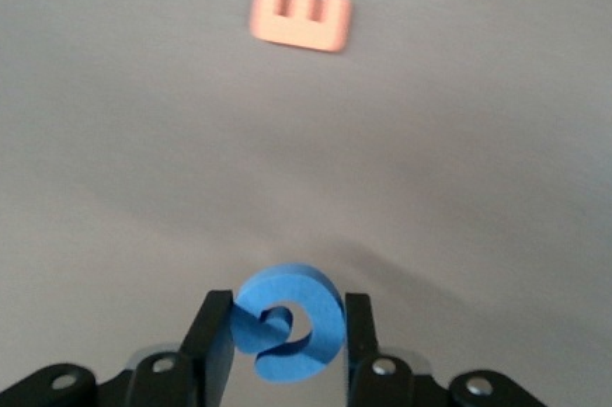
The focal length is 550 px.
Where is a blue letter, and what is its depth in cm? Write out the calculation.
Pixel: (285, 322)
Opposite edges: (252, 276), (325, 365)
Size in pixels = sqrt((325 - 252)**2 + (365 - 276)**2) = 115 px
True size ~ 3.2 cm
Depth = focal length * true size / size in pixels = 550 * 3.2 / 115 = 15.3 cm
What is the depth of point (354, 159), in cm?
20.5
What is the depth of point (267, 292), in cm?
14.7
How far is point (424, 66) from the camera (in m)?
0.20
